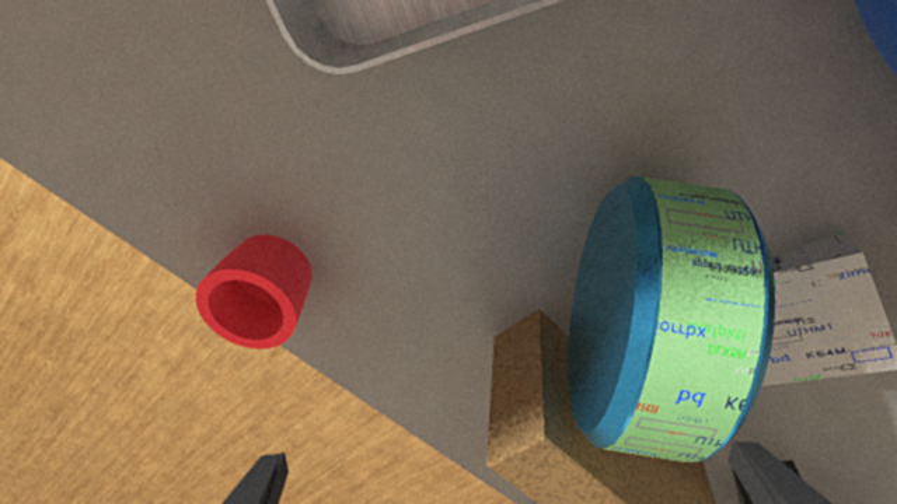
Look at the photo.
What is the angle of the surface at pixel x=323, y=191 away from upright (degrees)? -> 90 degrees.
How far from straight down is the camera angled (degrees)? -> 34 degrees.
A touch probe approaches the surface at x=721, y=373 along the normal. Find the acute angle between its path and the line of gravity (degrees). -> 24 degrees.
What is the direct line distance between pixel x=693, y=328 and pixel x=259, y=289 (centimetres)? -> 17 cm.
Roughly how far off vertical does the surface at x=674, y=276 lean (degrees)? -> 37 degrees.
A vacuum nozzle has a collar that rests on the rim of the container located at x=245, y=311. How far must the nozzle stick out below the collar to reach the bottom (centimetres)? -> 2 cm.
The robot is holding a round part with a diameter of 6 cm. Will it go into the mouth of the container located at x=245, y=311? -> No.
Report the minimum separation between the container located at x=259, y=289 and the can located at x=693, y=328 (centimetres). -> 10 cm.
